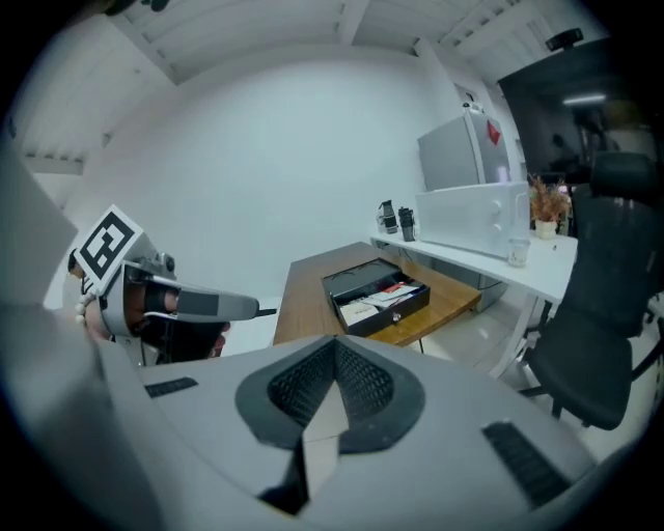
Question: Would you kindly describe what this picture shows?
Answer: The picture shows a bright room in which a wooden table holds an open black box of papers, with a white desk, a black office chair and a large dark screen to the right and gripper devices in the foreground.

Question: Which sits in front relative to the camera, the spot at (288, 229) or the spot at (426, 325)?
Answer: the spot at (426, 325)

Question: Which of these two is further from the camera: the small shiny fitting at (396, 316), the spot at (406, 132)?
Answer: the spot at (406, 132)

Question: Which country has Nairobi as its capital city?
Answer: Nairobi is the capital city of Kenya.

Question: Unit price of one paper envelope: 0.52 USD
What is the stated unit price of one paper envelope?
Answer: The stated unit price is 0.52 USD.

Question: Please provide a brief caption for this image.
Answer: A wide-angle view of a white room with an open black box on a wooden table, seen from above a gripper.

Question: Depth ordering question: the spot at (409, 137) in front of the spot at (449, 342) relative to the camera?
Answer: no

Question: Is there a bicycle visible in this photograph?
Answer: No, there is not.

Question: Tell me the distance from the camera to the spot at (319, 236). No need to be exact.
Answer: 47 inches

